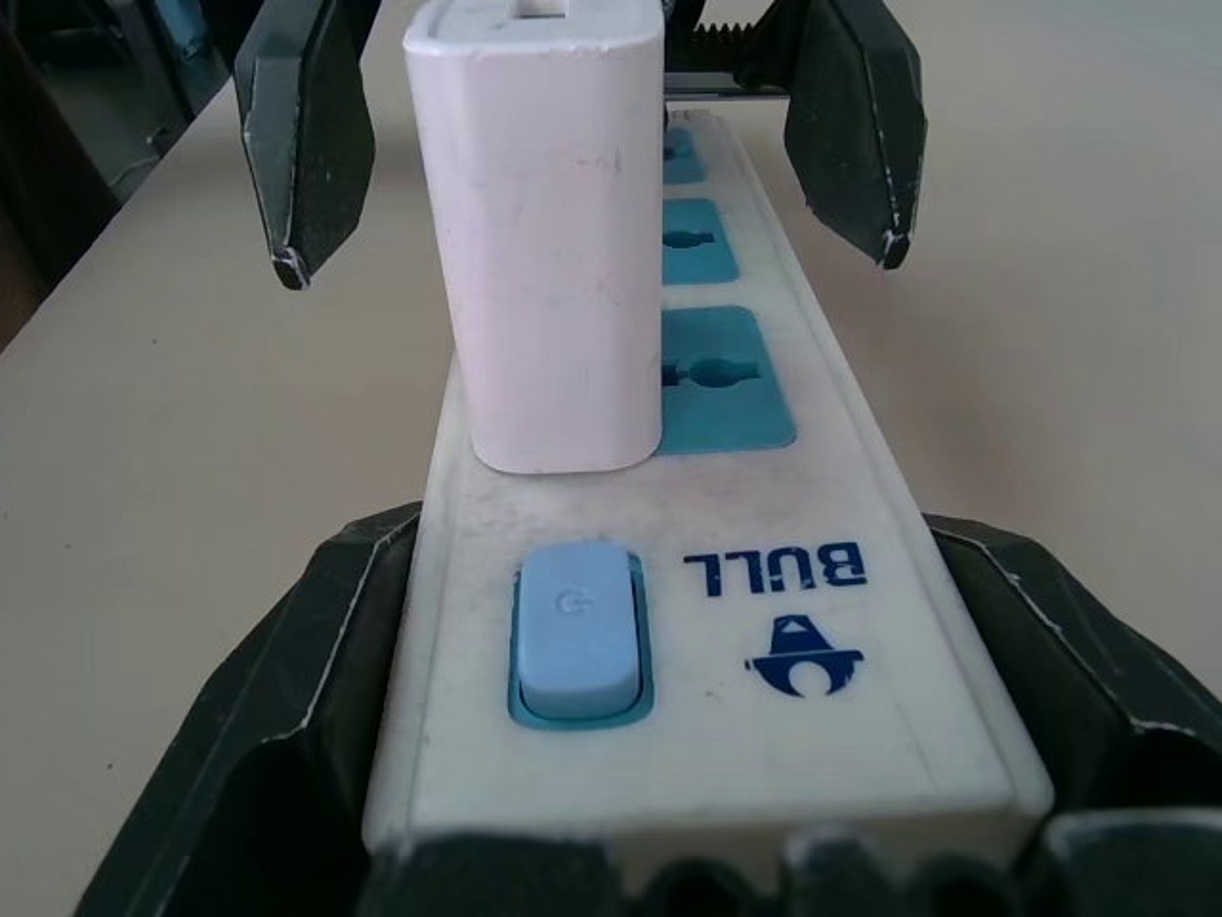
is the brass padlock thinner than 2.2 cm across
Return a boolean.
not in this picture
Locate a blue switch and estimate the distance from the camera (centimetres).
(575,627), 6.9 cm
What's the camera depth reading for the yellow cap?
no yellow cap visible
